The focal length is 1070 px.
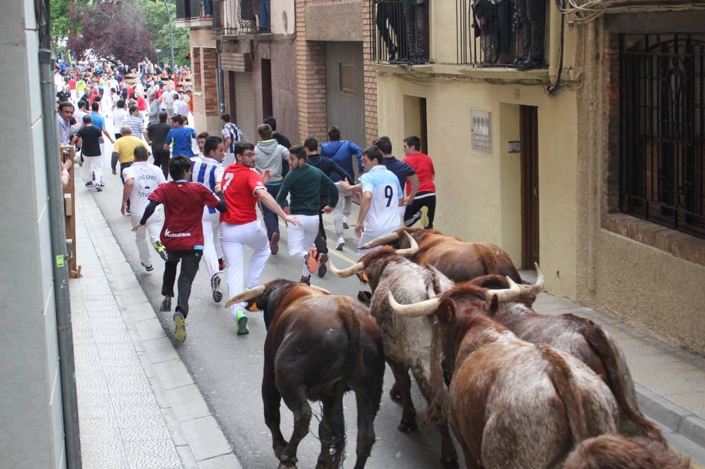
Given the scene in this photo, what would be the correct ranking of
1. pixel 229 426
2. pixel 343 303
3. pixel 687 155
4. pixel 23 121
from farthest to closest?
pixel 687 155, pixel 229 426, pixel 343 303, pixel 23 121

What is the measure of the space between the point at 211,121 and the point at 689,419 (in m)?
31.5

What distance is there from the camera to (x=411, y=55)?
18.0 metres

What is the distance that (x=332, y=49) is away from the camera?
24.4 meters

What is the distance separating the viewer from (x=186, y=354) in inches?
445

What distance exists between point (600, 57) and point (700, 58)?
1652 mm

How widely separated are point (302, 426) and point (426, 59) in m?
11.6

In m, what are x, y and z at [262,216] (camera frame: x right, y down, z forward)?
(-1.47, -0.30, 17.31)

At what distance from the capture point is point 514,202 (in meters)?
15.3

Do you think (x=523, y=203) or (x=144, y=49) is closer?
(x=523, y=203)

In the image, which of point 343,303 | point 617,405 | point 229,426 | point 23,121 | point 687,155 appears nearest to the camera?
point 23,121

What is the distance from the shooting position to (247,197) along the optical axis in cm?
1218

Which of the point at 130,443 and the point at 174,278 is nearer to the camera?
the point at 130,443

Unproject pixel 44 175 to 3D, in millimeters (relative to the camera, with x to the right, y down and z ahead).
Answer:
(-1650, -318, 5688)

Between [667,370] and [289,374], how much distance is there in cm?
449

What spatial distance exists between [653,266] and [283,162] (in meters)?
7.68

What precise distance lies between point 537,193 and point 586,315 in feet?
9.68

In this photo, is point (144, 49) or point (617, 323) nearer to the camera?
point (617, 323)

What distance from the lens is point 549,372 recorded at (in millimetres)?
5419

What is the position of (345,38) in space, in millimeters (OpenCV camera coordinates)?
(-156, -4115, 22446)

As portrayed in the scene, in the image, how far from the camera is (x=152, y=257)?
17275mm

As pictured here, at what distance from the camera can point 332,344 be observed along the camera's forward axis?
23.1ft

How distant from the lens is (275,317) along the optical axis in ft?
25.8
